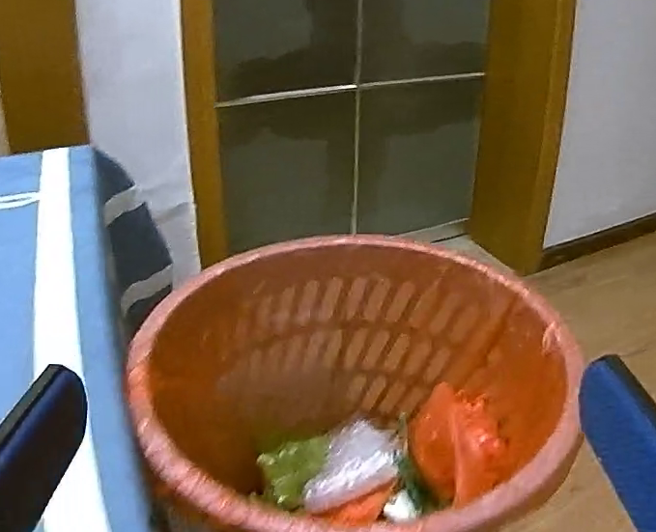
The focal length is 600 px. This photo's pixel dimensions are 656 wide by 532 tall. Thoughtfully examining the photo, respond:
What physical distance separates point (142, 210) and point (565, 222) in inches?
57.83

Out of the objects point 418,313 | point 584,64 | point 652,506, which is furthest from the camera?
point 584,64

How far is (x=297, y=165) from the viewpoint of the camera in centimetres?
164.1

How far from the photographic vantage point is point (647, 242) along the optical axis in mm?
2000

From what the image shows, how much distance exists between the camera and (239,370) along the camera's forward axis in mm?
472

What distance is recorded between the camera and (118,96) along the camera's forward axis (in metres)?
1.064

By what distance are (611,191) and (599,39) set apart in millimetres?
557

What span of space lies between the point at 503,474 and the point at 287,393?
20.7cm

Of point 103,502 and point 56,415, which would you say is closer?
point 56,415

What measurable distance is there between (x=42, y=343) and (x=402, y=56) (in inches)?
57.97

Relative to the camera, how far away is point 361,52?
5.107 feet

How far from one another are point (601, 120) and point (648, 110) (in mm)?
266

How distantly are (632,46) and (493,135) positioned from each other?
0.544 m

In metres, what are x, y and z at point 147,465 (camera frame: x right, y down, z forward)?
(-0.092, 0.104, 0.285)

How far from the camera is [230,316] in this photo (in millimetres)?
452

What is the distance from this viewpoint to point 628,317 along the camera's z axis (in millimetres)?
1630

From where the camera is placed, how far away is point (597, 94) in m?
1.622

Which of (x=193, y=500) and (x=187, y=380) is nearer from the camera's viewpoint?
(x=193, y=500)

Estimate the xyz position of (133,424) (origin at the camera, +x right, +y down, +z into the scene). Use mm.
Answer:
(-105, 88, 305)

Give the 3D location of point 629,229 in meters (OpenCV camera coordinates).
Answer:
(1.114, -0.113, 2.009)

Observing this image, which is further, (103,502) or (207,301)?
(207,301)

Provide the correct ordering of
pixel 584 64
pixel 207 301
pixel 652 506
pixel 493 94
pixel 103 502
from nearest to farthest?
pixel 652 506, pixel 103 502, pixel 207 301, pixel 584 64, pixel 493 94

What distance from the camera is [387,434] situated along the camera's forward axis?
1.643 feet
